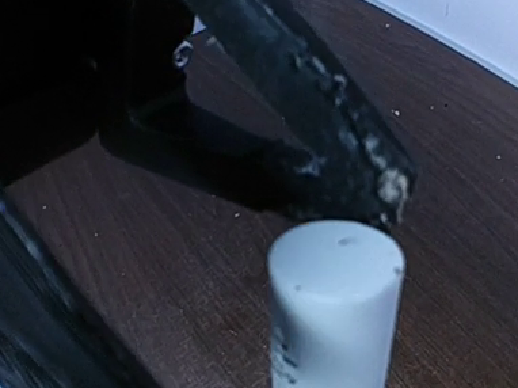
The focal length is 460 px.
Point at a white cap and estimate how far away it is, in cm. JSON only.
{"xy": [338, 270], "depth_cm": 5.1}
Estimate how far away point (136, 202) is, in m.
0.49
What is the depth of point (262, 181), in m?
0.08
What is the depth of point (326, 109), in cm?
6.2
